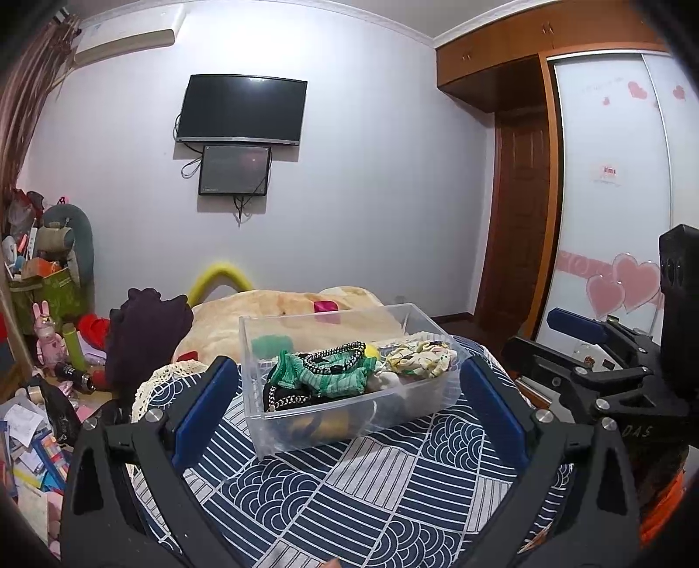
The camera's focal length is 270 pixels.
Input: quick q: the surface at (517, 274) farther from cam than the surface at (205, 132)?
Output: yes
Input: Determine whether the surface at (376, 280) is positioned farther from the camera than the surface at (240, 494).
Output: yes
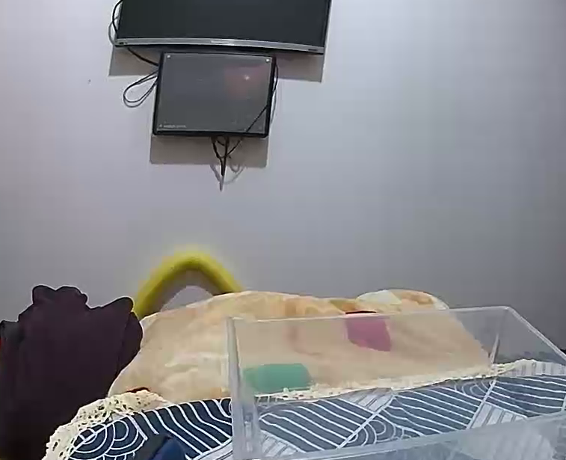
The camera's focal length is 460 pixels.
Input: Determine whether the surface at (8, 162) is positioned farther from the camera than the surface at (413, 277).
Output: no
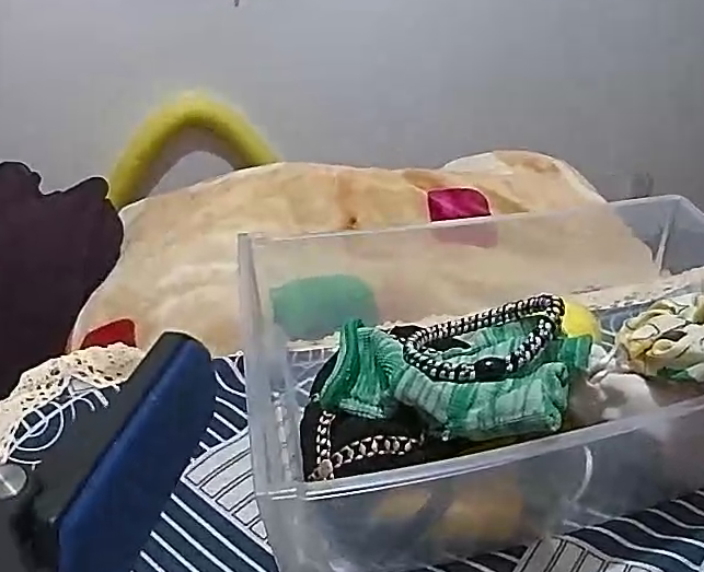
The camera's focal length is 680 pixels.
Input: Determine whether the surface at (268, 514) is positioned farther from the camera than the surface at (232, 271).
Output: no
